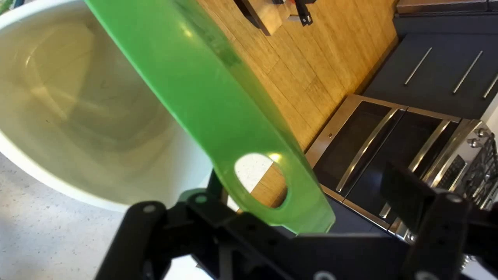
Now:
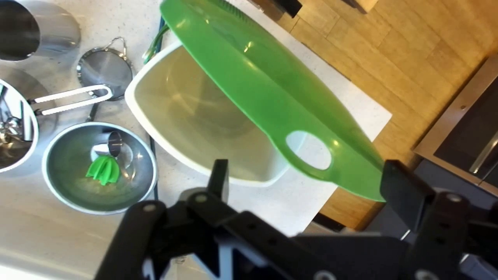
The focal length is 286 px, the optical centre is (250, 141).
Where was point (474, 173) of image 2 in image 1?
[339, 192]
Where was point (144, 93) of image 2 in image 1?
out of view
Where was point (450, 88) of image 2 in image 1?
[321, 118]
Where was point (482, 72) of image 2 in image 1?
[343, 107]
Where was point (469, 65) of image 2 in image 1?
[334, 100]
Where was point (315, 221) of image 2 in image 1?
hidden
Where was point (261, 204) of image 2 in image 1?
hidden
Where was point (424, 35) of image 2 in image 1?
[304, 69]
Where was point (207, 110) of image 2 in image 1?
[87, 113]
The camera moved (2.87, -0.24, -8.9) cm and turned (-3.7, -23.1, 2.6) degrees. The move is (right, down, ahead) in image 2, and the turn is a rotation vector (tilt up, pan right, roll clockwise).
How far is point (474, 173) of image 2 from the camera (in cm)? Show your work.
Same point in image 1: (339, 192)
Lens distortion: small
Corrected for the turn = (339, 192) rotated by (3.7, 23.1, -2.6) degrees = (494, 175)
Disparity in x = 494 − 474 = 20 px
Pixels from centre = 494 − 250 = 244 px
Depth = (focal length × move right − pixels from centre × move ahead) / disparity = (286 × 2.87 − 244 × (-8.9)) / 20 = (820.82 − (-2171.6)) / 20 = 2992.42 / 20 = 149.6 cm
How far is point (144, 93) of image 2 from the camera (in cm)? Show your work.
Same point in image 1: out of view, so can't triangulate
Depth ≈ 42.1 cm
